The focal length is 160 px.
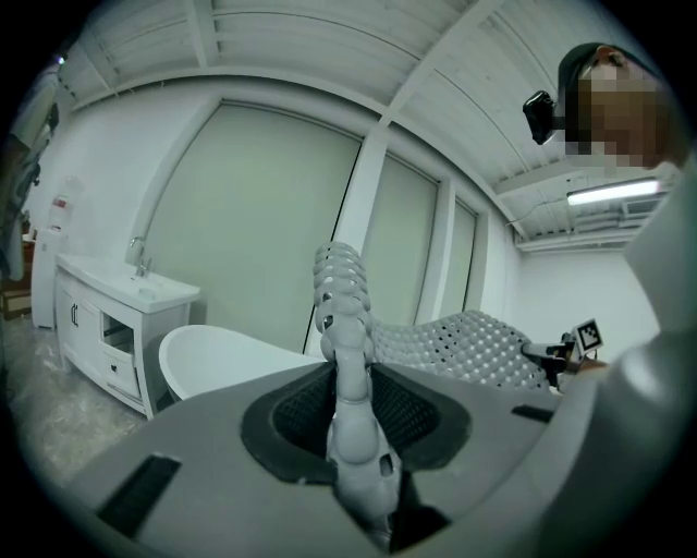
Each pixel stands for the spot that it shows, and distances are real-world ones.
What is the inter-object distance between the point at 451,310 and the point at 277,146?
2463 millimetres

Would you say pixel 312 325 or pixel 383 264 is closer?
pixel 312 325

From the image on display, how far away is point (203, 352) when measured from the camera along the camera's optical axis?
2.070 ft

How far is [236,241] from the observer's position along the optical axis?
1.059 meters

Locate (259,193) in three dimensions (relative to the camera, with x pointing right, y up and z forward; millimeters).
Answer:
(-704, 671, 1096)

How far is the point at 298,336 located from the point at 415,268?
1241 mm

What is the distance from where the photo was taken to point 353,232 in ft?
3.955

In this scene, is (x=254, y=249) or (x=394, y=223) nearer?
(x=254, y=249)

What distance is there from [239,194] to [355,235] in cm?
97.0

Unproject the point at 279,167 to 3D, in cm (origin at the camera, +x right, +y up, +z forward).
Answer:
(-58.2, 92.1, 113.1)

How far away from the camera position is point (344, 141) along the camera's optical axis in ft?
4.241

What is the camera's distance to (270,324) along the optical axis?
115.4cm

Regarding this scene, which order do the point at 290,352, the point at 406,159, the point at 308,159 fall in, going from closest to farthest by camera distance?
the point at 290,352 → the point at 308,159 → the point at 406,159

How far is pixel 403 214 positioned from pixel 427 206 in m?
0.364

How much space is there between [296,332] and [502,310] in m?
2.752

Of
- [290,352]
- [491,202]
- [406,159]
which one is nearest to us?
[290,352]

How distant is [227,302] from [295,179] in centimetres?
109.8

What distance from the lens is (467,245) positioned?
6.019 ft

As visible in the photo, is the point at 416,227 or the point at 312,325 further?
the point at 416,227

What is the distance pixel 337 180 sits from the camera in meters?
1.286

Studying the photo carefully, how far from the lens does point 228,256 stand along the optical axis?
3.419ft

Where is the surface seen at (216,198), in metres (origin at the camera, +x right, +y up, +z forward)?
(-1.035, 0.625, 0.984)

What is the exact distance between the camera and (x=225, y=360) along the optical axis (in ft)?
2.393
